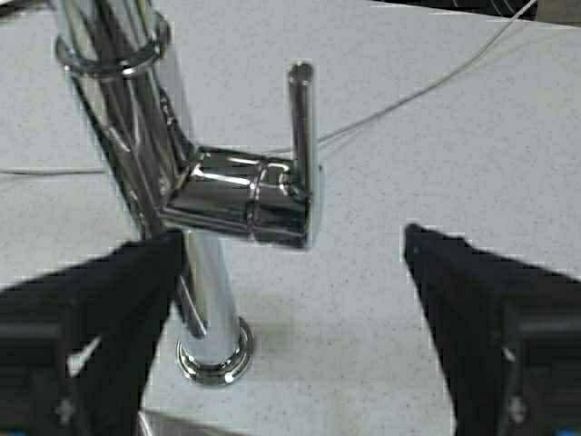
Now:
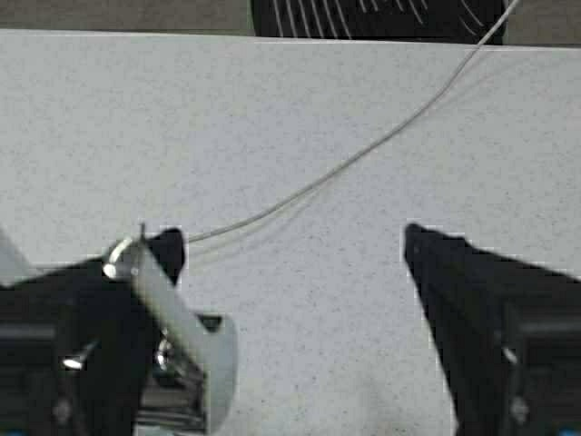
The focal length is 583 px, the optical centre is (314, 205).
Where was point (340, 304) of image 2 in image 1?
[375, 224]
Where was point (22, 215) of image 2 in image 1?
hidden
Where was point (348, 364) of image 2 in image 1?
[378, 271]
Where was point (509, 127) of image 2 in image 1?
[535, 93]
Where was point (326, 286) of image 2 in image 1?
[363, 208]
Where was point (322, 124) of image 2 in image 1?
[368, 74]
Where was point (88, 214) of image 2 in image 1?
hidden
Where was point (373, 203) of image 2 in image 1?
[409, 145]
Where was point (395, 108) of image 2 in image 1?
[434, 67]
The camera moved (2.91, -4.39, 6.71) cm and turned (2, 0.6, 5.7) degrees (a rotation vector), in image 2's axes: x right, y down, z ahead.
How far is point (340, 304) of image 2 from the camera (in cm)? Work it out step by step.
Same point in image 1: (375, 224)
Lens distortion: small
With the camera's turn undone = (375, 224) rotated by (-2, -0.6, -5.7) degrees = (372, 238)
Parallax in y = 238 - 304 = -66 px
Pixels from centre = 238 - 205 = 33 px
Depth = (focal length × move down - pixels from centre × move ahead) / parallax = (583 × (-4.39) - 33 × 6.71) / (-66) = (-2559.37 - 221.43) / (-66) = -2780.8 / (-66) = 42.1 cm
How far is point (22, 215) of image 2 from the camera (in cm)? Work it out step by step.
Same point in image 1: hidden, so can't triangulate
Estimated depth ≈ 48.9 cm
